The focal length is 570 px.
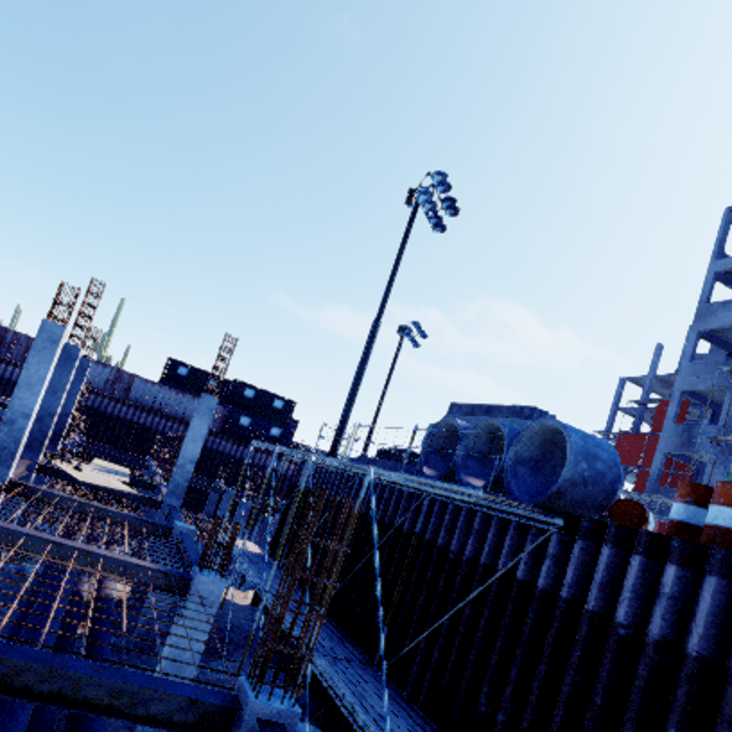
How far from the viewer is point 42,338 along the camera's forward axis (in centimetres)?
1385

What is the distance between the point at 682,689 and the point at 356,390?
1608 centimetres

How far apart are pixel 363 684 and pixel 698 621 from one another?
607cm

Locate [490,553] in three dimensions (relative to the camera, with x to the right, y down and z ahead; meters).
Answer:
(2.15, 3.39, 10.33)

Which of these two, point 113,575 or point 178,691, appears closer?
point 178,691

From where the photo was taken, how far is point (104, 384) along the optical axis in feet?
142

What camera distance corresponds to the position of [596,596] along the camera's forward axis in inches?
318

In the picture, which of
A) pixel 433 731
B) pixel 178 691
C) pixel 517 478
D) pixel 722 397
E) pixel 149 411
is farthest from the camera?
pixel 149 411

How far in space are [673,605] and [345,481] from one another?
1103cm

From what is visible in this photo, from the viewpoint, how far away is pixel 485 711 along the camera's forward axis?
8.91 meters

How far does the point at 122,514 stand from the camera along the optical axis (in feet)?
47.1

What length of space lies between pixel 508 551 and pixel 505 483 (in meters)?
1.86

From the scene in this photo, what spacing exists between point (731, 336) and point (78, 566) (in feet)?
136

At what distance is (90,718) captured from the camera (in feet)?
29.5

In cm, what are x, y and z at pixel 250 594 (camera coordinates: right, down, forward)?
(-470, 923, 2187)

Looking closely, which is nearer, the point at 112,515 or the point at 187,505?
the point at 112,515

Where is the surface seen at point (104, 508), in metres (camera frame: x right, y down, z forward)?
(-6.96, 3.82, 14.19)

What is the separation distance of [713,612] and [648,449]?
216 ft

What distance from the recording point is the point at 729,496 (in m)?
7.87

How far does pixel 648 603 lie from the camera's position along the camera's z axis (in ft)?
24.7

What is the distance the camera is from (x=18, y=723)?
713 cm

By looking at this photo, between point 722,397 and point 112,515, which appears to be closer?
point 112,515

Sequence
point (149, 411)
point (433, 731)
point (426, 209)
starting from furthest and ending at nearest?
point (149, 411)
point (426, 209)
point (433, 731)
